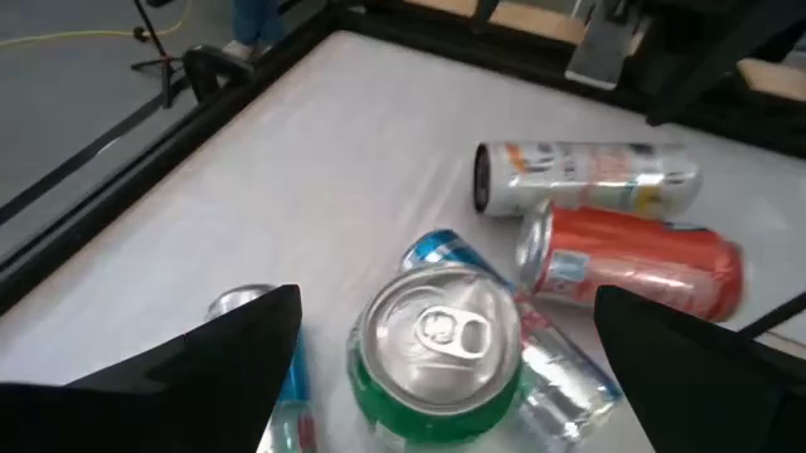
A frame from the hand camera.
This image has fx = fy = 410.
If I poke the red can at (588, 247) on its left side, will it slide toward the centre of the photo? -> no
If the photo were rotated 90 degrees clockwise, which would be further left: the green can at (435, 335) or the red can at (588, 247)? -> the green can
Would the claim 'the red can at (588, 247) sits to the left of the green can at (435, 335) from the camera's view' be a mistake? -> yes
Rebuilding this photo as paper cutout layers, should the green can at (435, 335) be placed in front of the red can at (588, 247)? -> yes
